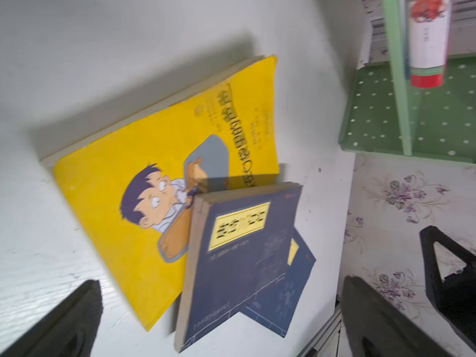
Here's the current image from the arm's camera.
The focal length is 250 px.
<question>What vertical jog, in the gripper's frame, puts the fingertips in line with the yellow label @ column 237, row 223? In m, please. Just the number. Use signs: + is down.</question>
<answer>0.076</answer>
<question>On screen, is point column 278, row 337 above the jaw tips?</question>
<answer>no</answer>
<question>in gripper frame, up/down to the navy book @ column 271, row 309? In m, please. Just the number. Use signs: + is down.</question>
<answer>0.255</answer>
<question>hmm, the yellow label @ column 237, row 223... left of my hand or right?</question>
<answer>right</answer>
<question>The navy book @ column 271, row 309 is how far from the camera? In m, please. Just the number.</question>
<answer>0.348</answer>
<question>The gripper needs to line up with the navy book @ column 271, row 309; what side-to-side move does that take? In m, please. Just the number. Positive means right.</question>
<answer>0.066</answer>
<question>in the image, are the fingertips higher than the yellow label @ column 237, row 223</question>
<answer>no</answer>
